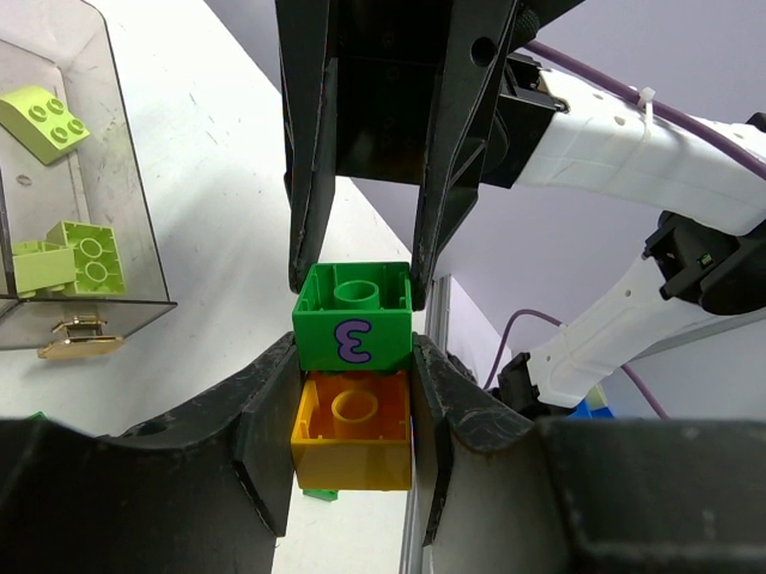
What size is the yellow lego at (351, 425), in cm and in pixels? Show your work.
Real size ≈ 3.2 cm
Edge pixels: (351, 372), (351, 489)
Size in pixels = 489 - 372 = 117 px
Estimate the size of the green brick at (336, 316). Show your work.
Real size ≈ 3.1 cm
Edge pixels: (293, 318), (410, 315)
Size in pixels = √((410 - 293)² + (318 - 315)²) = 117 px
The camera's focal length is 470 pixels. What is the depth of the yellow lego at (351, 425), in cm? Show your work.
Distance = focal length · real size / size in pixels = 470 · 3.2 / 117 = 12.9 cm
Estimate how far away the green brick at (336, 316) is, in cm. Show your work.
Distance = focal length · real size / size in pixels = 470 · 3.1 / 117 = 12.5 cm
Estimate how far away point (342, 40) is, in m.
0.16
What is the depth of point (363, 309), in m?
0.13
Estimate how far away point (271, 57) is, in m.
0.64
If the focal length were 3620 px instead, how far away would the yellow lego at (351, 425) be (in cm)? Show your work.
Distance = focal length · real size / size in pixels = 3620 · 3.2 / 117 = 99.0 cm
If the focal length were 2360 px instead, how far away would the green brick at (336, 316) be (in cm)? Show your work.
Distance = focal length · real size / size in pixels = 2360 · 3.1 / 117 = 62.5 cm
